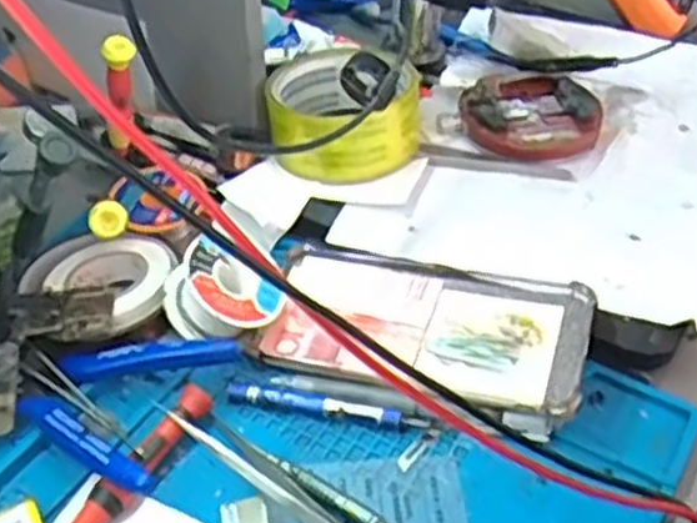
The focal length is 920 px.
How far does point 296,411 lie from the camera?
0.443 metres

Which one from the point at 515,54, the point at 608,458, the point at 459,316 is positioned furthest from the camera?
the point at 515,54

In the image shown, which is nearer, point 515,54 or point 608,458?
point 608,458

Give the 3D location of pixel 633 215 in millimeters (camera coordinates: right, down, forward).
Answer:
(161, -26, 521)

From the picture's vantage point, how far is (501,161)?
55.0cm

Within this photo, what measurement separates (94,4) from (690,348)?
15.79 inches

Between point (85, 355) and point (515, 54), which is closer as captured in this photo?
point (85, 355)

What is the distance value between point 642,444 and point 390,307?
0.138 meters

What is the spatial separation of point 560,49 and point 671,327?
0.238 meters

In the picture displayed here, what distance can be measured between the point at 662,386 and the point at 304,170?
230 millimetres

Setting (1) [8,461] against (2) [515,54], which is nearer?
(1) [8,461]

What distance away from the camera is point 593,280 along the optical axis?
0.488 meters

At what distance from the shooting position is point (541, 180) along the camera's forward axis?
0.539 meters

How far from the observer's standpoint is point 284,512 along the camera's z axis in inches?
15.79

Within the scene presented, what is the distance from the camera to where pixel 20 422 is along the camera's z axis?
0.434 metres

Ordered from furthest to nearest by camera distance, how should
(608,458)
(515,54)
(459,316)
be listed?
(515,54) → (459,316) → (608,458)

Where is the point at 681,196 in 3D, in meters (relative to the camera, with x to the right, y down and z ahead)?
(0.192, -0.038, 0.533)

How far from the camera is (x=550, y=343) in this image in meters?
0.451

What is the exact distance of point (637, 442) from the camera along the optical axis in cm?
43.6

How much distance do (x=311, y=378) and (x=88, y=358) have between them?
0.351ft

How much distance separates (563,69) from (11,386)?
1.261 ft

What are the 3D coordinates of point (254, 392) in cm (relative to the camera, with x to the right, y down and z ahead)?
(-4.5, 6.3, 44.5)

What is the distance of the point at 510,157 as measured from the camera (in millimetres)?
550
